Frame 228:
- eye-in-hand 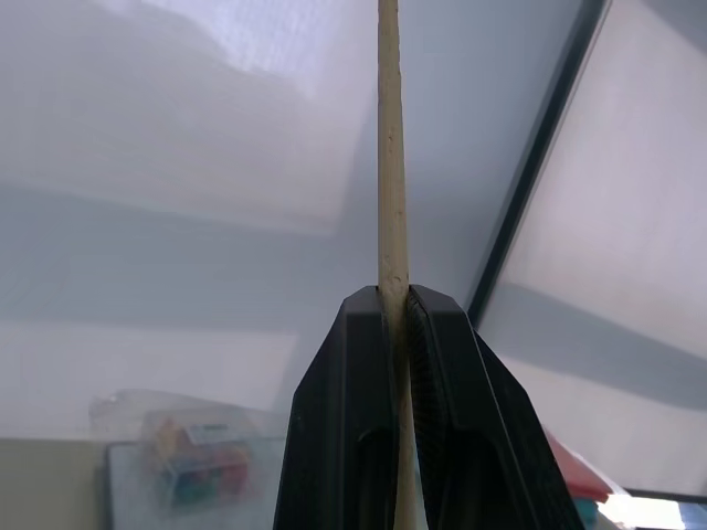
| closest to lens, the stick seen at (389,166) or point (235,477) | the stick seen at (389,166) |
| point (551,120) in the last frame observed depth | 88 cm |
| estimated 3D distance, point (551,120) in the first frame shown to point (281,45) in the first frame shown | 56 cm |
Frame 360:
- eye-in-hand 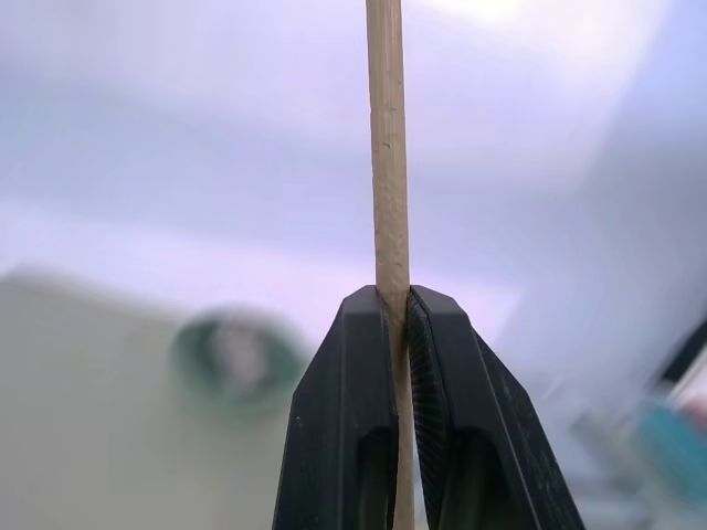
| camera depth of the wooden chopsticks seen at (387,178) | 9 cm |
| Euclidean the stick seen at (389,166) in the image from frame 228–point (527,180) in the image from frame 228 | 88 cm |
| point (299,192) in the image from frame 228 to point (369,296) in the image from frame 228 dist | 64 cm |
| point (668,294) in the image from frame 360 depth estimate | 80 cm |
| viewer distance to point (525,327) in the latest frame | 80 cm |
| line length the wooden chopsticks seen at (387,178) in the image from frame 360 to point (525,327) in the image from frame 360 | 79 cm |
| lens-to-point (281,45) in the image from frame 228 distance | 63 cm |
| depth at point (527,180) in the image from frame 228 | 90 cm |
